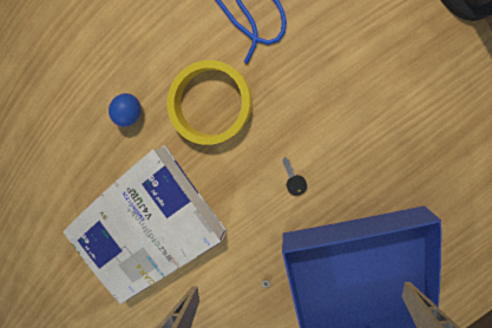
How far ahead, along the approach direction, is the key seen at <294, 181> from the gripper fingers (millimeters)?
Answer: About 223 millimeters.
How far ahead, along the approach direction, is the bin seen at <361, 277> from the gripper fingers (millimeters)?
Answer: About 222 millimeters.
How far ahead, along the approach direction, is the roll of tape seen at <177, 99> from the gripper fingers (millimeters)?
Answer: About 216 millimeters.
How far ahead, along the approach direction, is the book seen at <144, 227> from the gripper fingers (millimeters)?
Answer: About 197 millimeters.
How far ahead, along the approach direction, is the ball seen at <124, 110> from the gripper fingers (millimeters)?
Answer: About 193 millimeters.
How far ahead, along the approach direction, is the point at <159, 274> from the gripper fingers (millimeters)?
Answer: About 197 millimeters.
